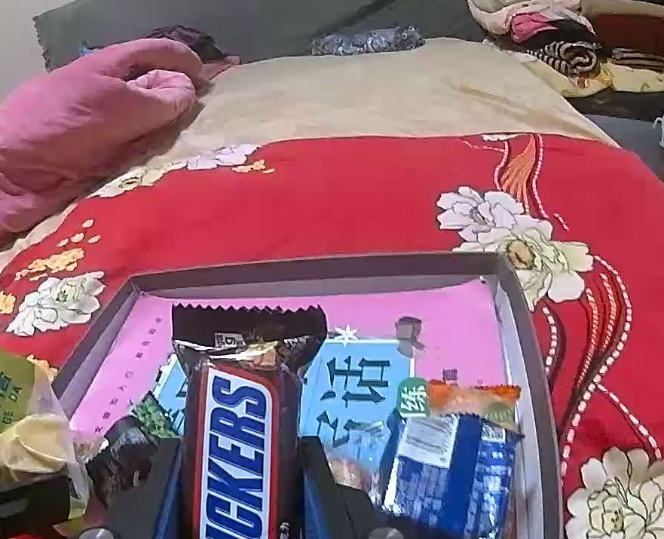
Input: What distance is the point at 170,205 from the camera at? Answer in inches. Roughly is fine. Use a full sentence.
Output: The distance between the lens and the point at 170,205 is 21 inches.
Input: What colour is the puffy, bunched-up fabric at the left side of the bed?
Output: The bunched-up fabric is pink.
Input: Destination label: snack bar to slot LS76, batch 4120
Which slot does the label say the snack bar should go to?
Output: The snack bar should go to slot LS76.
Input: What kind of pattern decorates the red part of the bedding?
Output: It has a floral pattern with large pale flowers.
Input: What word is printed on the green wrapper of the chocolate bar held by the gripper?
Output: The wrapper is dark brown, not green.
